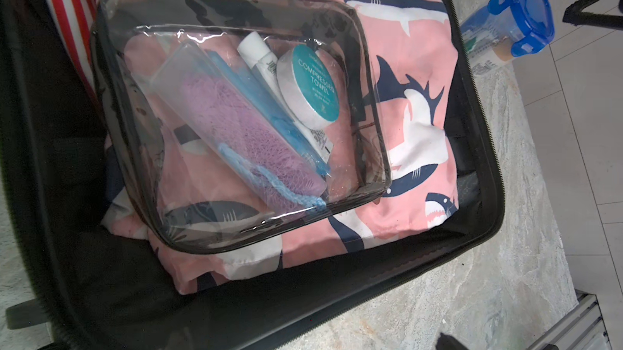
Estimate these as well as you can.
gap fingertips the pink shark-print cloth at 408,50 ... 25 cm
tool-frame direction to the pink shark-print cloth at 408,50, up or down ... up
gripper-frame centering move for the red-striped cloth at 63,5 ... left 14 cm / up 11 cm
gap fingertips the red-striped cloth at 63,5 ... 22 cm
